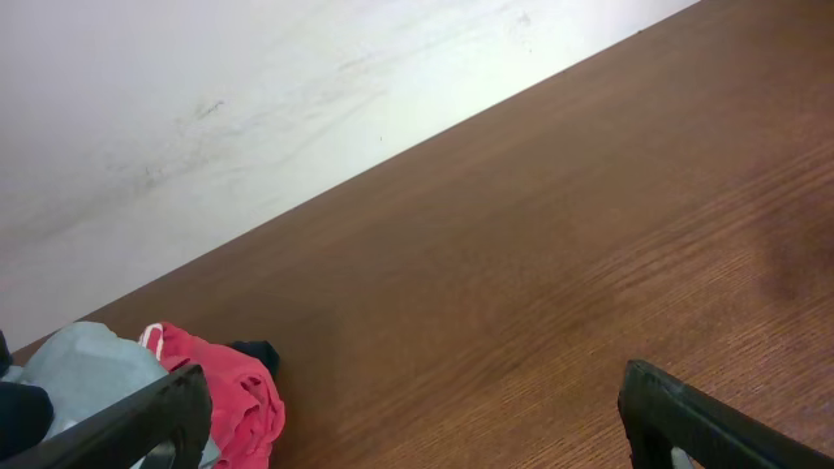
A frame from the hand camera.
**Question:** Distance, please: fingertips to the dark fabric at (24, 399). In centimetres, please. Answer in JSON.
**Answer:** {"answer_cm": 20.3}

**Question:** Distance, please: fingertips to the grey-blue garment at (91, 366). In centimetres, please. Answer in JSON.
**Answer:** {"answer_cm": 22.6}

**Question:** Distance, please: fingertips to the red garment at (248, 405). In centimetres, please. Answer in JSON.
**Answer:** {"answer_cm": 21.3}

